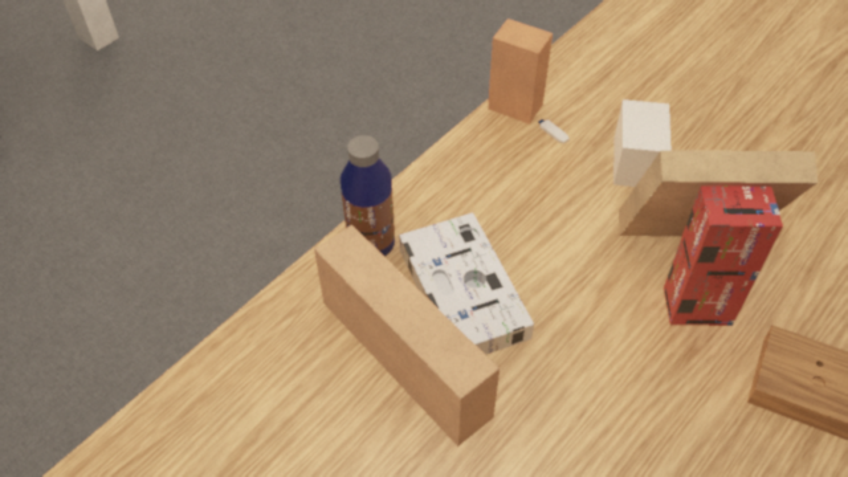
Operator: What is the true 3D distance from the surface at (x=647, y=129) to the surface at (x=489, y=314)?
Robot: 30 centimetres
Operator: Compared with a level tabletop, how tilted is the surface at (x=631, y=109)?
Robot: 0°
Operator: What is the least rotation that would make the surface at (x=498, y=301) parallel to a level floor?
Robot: 0°
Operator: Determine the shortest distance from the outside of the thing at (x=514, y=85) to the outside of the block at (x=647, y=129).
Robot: 10 centimetres
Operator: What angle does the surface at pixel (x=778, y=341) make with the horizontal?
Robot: 0°
